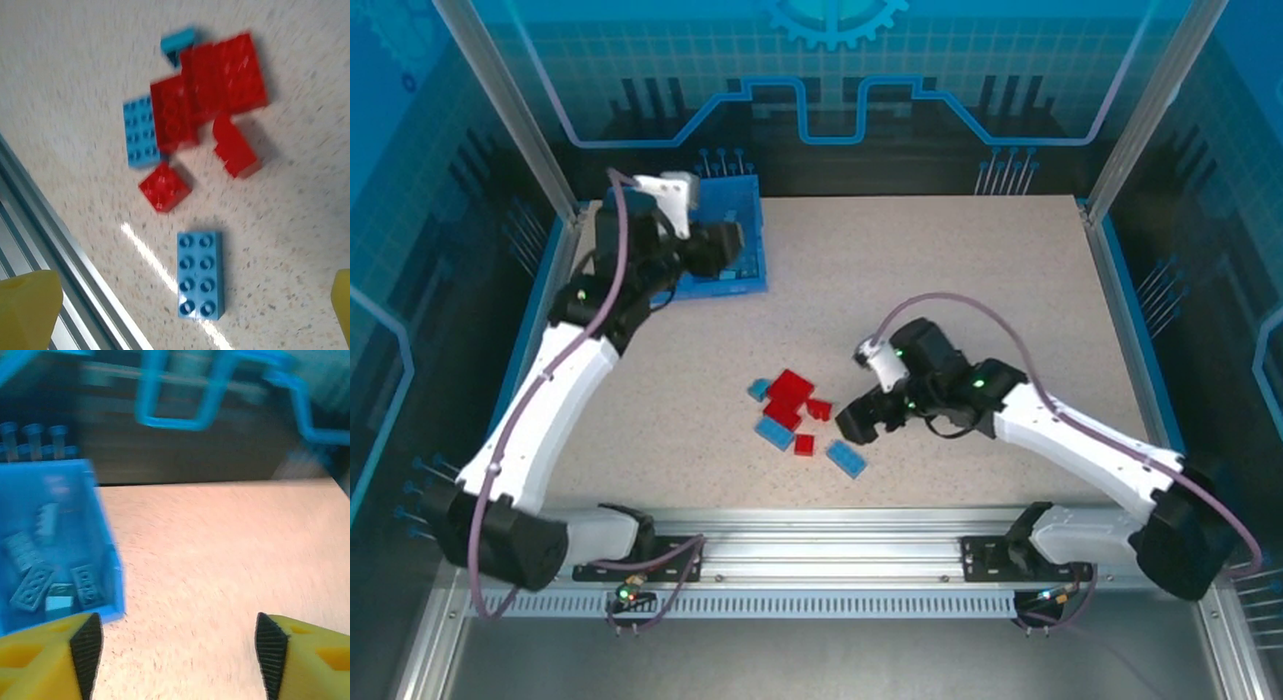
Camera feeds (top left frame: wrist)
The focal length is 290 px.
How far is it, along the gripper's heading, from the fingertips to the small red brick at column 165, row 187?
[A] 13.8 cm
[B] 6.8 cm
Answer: [A]
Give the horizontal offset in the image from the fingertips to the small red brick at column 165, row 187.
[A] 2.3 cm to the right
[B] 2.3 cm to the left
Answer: [B]
